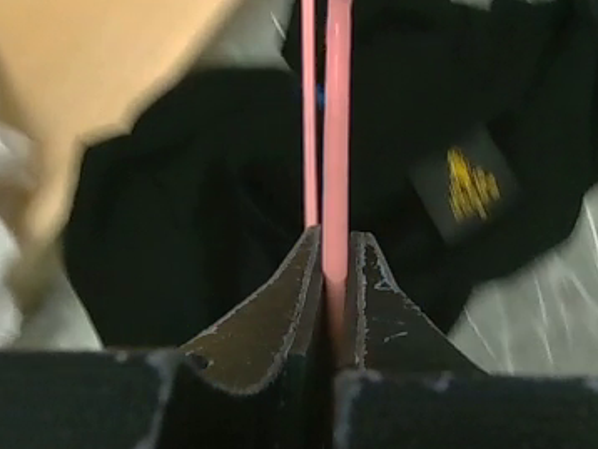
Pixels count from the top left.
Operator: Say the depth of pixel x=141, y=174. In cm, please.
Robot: Approx. 35.8 centimetres.
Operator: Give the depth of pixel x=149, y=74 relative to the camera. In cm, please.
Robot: Approx. 45.2 centimetres.
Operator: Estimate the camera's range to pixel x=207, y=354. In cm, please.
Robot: Approx. 8.0 centimetres.
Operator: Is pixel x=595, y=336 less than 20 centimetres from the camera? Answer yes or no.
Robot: No.
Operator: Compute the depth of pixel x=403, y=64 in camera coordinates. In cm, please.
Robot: Approx. 33.4 centimetres.
